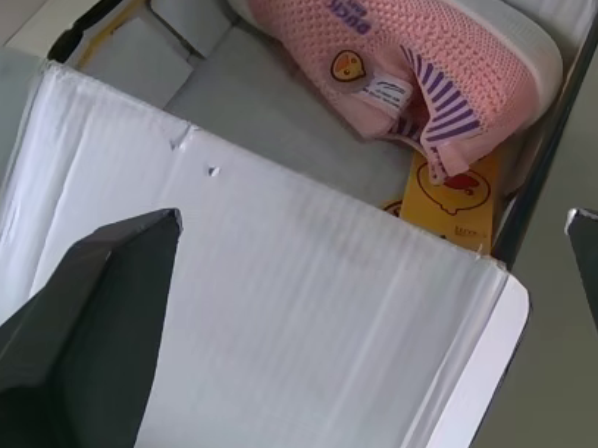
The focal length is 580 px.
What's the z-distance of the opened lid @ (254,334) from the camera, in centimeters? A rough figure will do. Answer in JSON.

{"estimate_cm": 18}

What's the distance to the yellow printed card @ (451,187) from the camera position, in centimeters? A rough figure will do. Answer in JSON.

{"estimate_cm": 25}

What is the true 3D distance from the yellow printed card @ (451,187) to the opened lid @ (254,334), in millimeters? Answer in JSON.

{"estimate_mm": 113}

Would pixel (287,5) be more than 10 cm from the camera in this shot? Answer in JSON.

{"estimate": true}

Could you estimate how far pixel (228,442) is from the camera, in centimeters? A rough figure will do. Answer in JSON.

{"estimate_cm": 19}

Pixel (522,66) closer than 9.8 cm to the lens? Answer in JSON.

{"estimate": false}

